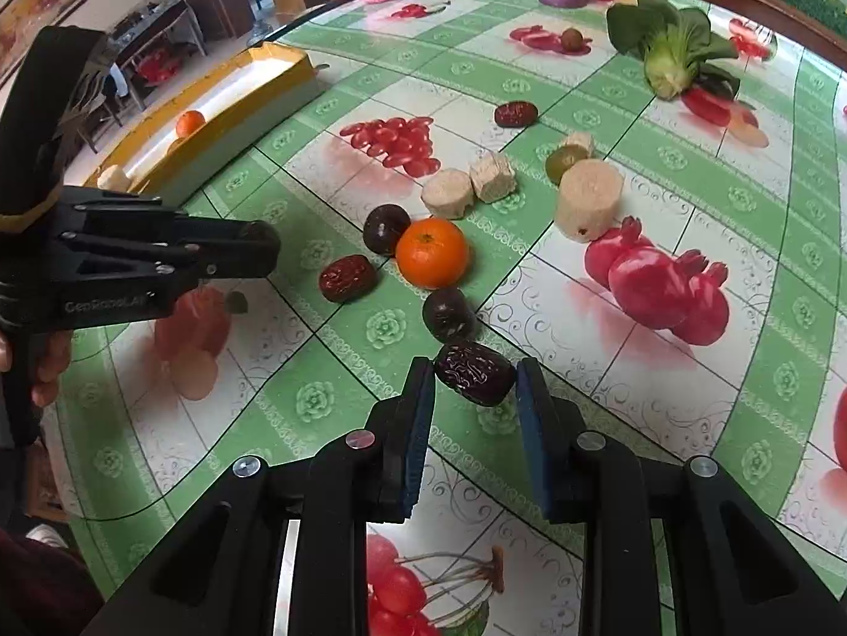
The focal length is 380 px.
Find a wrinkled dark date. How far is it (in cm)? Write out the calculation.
Pixel: (349, 277)
Edges: (337, 260), (356, 297)
Size in the image = sqrt((356 - 337)**2 + (297 - 260)**2) = 42 px
Actual size ~ 2.1 cm
Distance = focal length * actual size / size in the image = 380 * 2.1 / 42 = 19.0 cm
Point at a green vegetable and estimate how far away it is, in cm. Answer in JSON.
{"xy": [673, 41], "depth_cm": 24.2}
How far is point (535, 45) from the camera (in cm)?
31.8
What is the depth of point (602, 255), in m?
0.191
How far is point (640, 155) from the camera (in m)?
0.228
